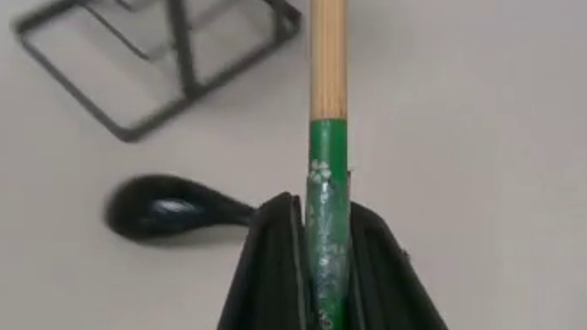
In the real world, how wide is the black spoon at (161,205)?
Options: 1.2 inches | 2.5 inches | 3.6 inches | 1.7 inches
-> 1.2 inches
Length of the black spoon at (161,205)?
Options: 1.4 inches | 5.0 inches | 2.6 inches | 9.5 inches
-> 2.6 inches
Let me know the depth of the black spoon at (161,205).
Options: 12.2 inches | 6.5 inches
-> 12.2 inches
